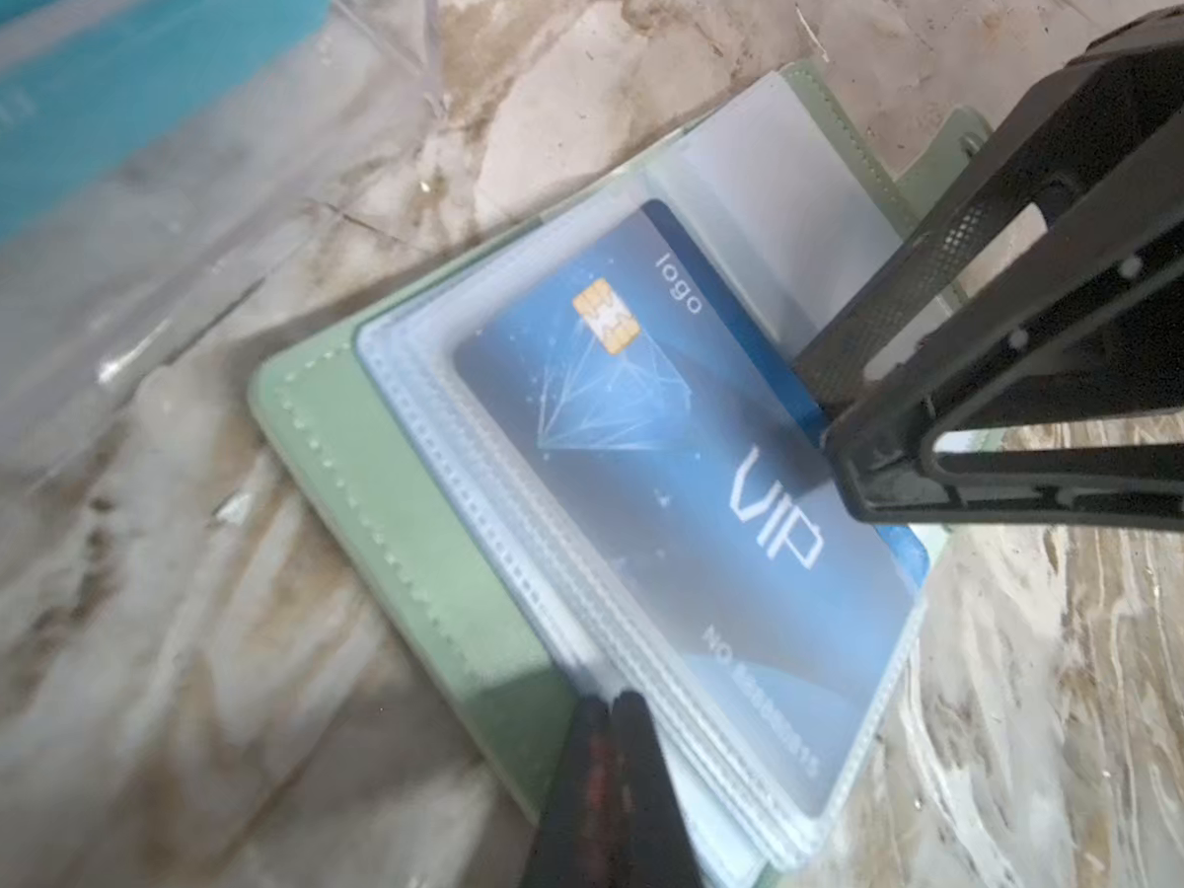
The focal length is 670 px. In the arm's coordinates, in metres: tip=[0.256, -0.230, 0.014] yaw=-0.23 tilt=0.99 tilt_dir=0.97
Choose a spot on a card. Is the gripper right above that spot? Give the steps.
Card: pixel (657, 475)
Spot straight below the gripper: (578, 743)
Offset right in the image ≈ 0.006 m
Offset up in the image ≈ 0.035 m
Image right, in the arm's axes = (cos(yaw), sin(yaw)) = (cos(-0.23), sin(-0.23)) = (0.974, -0.228)
Image up, in the arm's axes = (-sin(yaw), cos(yaw)) = (0.228, 0.974)
Move = offset right · image right + offset up · image up = 0.006 · (0.974, -0.228) + 0.035 · (0.228, 0.974) = (0.014, 0.033) m
New position = tip + move = (0.256, -0.230) + (0.014, 0.033) = (0.270, -0.197) m
Length of the move = √(0.014² + 0.033²) = 0.036 m
Lined up (within 0.02 m)? 0.036 ≥ 0.02, so no
